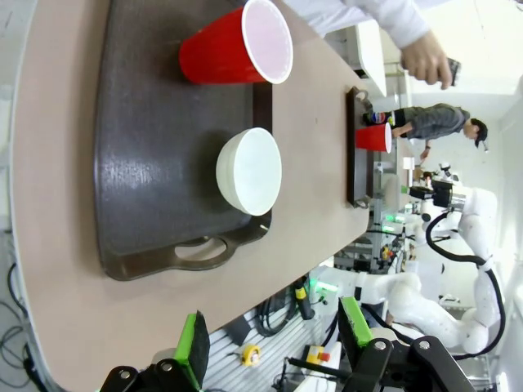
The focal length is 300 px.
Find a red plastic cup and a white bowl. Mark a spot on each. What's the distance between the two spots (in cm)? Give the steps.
Red plastic cup: at (246, 46), depth ≈ 24.6 cm
White bowl: at (249, 159), depth ≈ 35.9 cm
Offset across the image ≈ 9.0 cm
Depth offset = 35.9 - 24.6 = 11.3 cm
Distance = sqrt(offset across the image^2 + depth offset^2) = sqrt(9.0^2 + 11.3^2) = 14.4 cm
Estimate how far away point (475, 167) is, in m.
3.642
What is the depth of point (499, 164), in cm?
337.7
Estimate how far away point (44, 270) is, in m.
0.203
